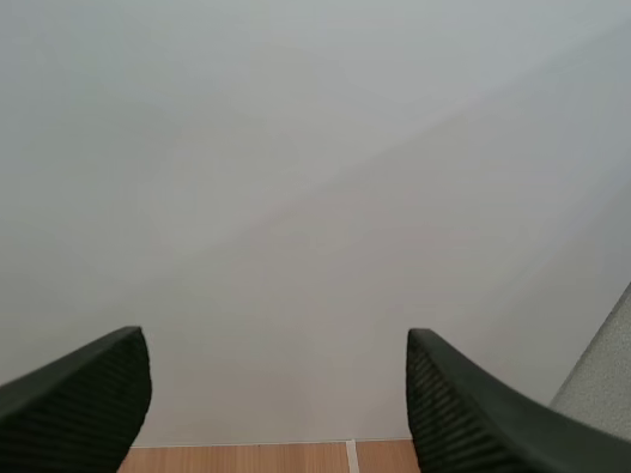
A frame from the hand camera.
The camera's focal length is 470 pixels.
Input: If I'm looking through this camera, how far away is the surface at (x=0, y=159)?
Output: The depth is 32.9 cm.
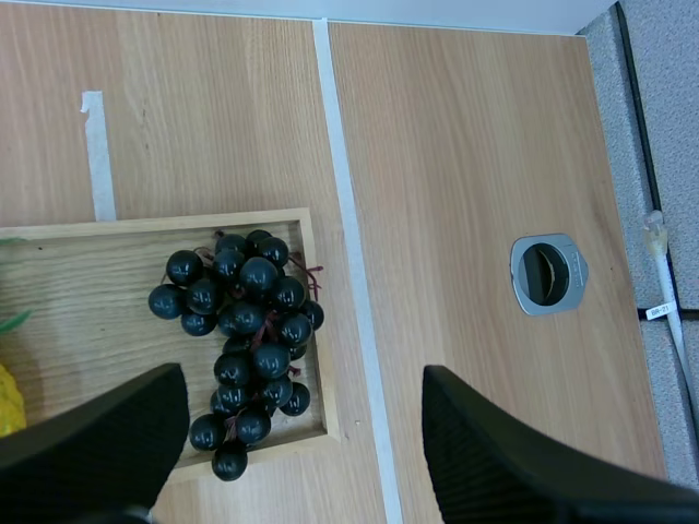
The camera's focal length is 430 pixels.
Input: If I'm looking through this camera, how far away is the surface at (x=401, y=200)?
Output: The depth is 33.6 cm.
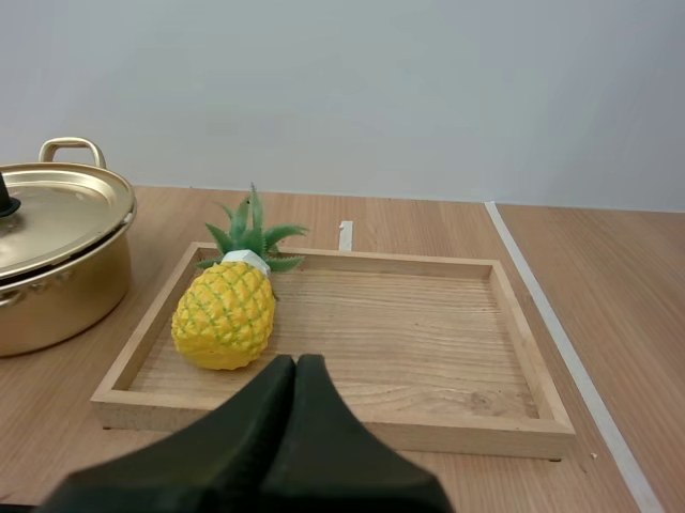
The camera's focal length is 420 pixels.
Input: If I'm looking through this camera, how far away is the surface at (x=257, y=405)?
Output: The depth is 8.0 cm.
